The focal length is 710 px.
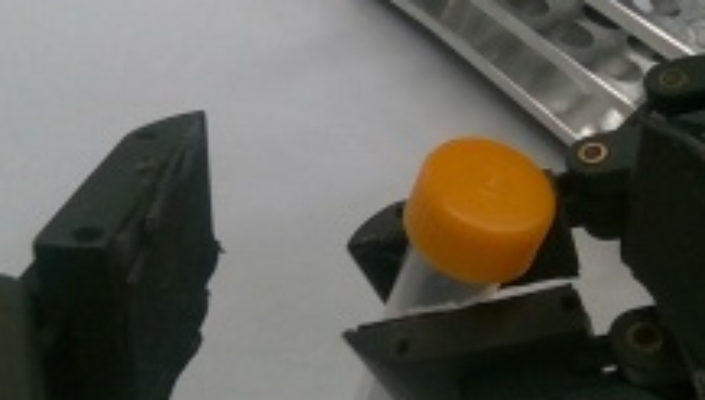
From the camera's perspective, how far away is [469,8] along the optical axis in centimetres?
31.0

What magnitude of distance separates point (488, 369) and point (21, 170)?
196 millimetres

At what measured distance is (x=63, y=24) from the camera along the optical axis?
0.30m

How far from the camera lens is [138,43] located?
299 millimetres

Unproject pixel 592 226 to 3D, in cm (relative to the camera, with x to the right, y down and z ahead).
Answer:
(4.3, 0.5, 12.8)

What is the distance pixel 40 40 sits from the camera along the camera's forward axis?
0.949ft

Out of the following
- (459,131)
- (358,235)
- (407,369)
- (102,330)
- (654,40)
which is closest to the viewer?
(102,330)

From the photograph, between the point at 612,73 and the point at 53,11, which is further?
the point at 53,11

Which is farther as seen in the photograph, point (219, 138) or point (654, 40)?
point (219, 138)

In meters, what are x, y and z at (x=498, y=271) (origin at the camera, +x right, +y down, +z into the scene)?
(0.021, 0.010, 0.104)

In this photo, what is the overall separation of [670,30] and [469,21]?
0.303 feet

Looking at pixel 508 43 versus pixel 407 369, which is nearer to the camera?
pixel 407 369

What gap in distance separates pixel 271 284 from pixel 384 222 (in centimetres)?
10.3

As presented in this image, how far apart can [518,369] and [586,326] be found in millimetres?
13

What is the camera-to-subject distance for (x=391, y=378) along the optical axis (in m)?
0.12

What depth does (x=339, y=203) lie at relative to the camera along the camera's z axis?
26.2 cm

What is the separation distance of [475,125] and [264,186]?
98 millimetres

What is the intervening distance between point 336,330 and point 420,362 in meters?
0.12

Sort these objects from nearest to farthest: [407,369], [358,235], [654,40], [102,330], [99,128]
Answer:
[102,330], [407,369], [358,235], [654,40], [99,128]

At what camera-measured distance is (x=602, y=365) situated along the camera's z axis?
11.2 cm

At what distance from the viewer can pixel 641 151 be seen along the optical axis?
0.09 m

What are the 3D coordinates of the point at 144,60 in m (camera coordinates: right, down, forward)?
(-0.087, -0.059, 0.293)

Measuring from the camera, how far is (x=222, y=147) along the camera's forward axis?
10.64 inches
